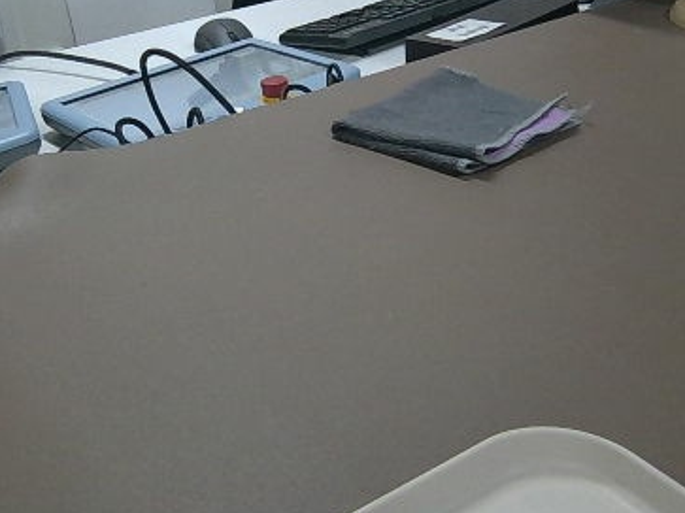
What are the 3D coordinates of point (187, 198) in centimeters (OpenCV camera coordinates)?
(-9.3, -3.5, 52.4)

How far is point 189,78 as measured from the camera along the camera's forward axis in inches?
38.50

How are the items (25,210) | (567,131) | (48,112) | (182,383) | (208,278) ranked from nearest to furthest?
(182,383), (208,278), (25,210), (567,131), (48,112)

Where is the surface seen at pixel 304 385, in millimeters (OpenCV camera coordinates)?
(-16, 52, 361)

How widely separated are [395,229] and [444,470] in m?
0.201

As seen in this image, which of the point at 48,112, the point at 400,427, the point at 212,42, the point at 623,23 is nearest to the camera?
the point at 400,427

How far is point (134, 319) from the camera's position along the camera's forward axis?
0.410m

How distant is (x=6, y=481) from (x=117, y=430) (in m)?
0.044

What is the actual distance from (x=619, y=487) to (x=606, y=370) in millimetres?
72

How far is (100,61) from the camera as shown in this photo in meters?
1.114

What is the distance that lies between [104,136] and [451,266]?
1.632 feet

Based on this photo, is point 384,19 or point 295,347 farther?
point 384,19

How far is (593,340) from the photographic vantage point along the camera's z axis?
378mm

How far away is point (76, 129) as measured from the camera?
2.858 ft

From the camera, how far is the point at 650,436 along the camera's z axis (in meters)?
0.325

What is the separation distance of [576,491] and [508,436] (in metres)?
0.027

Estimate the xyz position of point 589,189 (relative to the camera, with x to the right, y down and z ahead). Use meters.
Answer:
(0.140, -0.038, 0.505)

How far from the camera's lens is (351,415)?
13.51 inches

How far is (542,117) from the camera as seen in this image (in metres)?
0.581

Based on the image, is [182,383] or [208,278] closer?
[182,383]

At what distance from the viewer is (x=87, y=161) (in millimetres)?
586

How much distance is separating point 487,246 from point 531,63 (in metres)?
0.312

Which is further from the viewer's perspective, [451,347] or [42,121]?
[42,121]
